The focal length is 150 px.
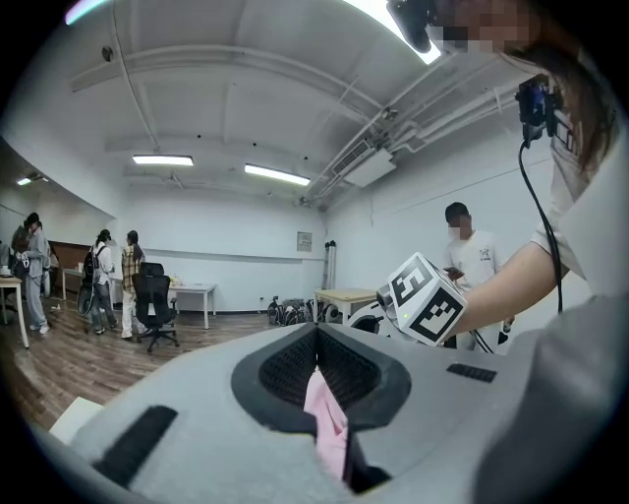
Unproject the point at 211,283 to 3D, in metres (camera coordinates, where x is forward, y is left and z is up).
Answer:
(3.267, 2.600, -0.807)

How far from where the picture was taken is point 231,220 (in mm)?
3624

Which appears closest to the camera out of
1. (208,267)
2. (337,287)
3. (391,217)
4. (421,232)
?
(421,232)

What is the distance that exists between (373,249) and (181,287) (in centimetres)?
400.0

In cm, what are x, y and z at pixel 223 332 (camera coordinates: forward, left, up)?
(234.0, 171.9, -151.0)

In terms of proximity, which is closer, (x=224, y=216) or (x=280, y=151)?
(x=280, y=151)

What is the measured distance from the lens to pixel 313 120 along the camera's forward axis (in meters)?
2.067

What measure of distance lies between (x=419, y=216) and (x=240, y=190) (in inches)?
166.51

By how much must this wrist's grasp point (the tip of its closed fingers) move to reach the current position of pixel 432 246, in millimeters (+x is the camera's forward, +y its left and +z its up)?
(1833, -1807, 137)

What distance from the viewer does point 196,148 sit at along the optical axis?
209.5cm

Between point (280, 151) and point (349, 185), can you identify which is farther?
point (349, 185)

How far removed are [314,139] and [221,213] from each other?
292.1cm

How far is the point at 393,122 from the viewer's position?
177.8 centimetres

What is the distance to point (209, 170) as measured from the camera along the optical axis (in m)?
2.894

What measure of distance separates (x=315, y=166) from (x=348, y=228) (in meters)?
1.773

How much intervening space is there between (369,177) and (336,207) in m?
1.766

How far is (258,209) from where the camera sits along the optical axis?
397.9cm

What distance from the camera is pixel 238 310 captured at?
3.532m

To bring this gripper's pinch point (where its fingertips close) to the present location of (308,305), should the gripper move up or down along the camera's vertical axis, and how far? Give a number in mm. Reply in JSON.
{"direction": "down", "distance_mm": 1277}

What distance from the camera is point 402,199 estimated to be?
245.3 cm

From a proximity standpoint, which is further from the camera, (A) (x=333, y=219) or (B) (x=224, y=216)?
(A) (x=333, y=219)

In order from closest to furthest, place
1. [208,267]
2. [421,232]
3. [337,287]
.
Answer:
1. [421,232]
2. [208,267]
3. [337,287]

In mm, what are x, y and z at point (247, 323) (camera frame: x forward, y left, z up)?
(2948, 1506, -1585)

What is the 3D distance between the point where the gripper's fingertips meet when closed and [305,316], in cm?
360.2

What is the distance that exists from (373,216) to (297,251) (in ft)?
7.790

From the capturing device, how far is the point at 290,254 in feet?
14.097

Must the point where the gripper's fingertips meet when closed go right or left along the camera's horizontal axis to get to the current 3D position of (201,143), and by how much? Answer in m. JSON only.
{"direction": "left", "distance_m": 2.264}
